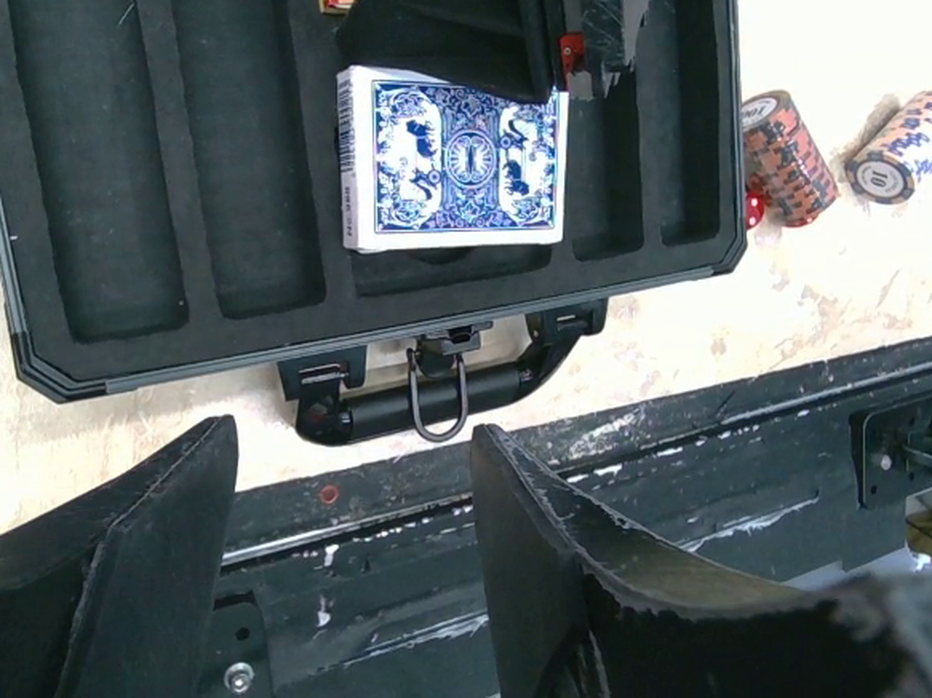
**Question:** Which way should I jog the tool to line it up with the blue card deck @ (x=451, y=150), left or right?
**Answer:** Right.

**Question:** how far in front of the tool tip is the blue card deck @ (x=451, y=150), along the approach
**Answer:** Around 141 millimeters.

